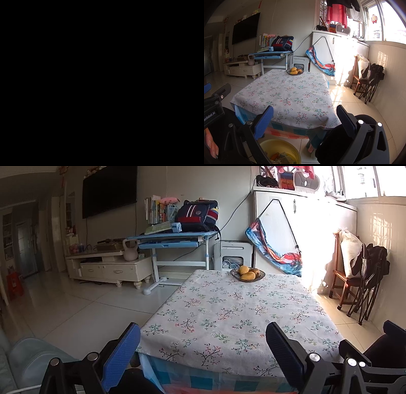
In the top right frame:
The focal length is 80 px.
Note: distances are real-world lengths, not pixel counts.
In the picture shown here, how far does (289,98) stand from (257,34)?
1.960 meters

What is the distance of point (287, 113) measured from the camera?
253 mm

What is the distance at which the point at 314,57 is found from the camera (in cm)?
125.7

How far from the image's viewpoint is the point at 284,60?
1549 mm

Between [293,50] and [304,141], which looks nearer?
[304,141]

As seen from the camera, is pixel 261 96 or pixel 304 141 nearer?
pixel 261 96

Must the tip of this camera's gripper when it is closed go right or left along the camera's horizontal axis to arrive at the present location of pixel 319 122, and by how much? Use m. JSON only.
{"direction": "right", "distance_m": 0.049}

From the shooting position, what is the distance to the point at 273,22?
120.1 centimetres

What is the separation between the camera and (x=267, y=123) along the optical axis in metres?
0.079

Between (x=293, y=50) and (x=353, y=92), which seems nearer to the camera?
(x=353, y=92)

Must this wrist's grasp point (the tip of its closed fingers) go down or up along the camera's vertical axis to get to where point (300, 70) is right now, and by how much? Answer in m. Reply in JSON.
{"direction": "up", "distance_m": 0.155}

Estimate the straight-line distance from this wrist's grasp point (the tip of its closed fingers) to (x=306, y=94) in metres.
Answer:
0.242

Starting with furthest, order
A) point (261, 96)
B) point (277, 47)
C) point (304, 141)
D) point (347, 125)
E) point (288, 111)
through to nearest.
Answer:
point (277, 47) > point (304, 141) > point (261, 96) > point (288, 111) > point (347, 125)

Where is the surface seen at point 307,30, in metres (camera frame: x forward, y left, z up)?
(1.281, -0.046, 1.091)

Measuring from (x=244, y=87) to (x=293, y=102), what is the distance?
318 mm

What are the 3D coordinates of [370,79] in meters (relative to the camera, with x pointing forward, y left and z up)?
(0.812, -0.924, 0.069)

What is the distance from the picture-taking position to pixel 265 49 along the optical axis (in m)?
1.162

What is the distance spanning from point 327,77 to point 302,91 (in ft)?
3.729

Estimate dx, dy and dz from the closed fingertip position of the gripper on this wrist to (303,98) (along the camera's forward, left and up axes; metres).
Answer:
(0.212, 0.009, -0.024)

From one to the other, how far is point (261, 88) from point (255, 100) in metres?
0.120

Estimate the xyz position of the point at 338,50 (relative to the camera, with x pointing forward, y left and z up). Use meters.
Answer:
(1.190, -0.581, 0.597)

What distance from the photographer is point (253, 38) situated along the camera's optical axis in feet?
4.520

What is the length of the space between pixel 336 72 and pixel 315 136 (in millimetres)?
1310

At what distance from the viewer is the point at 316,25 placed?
128.8cm

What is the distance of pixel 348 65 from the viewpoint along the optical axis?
1284 mm

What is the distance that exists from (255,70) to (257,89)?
1353 mm

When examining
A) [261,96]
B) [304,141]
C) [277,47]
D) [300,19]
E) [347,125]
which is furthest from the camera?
[300,19]
